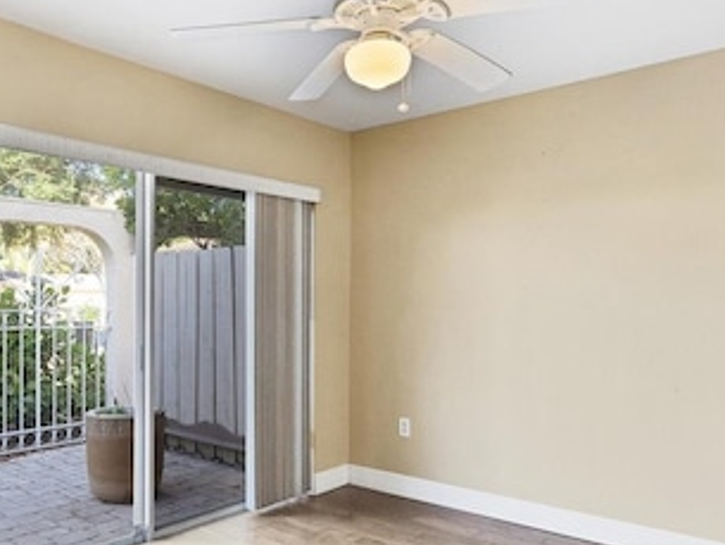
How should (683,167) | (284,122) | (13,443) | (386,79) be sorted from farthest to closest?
(13,443) → (284,122) → (683,167) → (386,79)

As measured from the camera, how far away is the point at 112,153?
3073 millimetres

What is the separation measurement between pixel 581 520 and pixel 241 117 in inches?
115

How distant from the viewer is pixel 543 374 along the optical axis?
12.5 ft

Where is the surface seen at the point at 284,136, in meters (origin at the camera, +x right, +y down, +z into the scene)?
(-0.52, -0.84, 4.14)

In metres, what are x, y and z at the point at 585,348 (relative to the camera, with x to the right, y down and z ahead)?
(1.17, 0.42, 3.69)

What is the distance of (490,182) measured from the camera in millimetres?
4064

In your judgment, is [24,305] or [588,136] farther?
[24,305]

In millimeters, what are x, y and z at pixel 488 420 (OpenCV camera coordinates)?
(719, 885, 3969)

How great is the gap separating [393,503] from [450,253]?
1611mm

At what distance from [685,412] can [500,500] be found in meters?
1.12

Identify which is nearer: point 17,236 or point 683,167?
point 683,167

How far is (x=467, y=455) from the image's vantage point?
4.04 m

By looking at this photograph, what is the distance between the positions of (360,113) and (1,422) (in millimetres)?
3686

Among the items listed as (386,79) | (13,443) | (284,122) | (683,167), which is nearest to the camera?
(386,79)

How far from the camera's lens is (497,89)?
3854 mm

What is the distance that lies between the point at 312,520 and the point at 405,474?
0.80m

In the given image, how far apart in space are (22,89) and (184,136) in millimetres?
909

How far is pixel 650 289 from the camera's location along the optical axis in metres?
3.53

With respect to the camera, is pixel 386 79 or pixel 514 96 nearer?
pixel 386 79

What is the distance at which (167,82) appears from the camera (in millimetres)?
3420

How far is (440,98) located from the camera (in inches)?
158

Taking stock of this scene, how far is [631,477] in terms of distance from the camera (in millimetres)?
3517
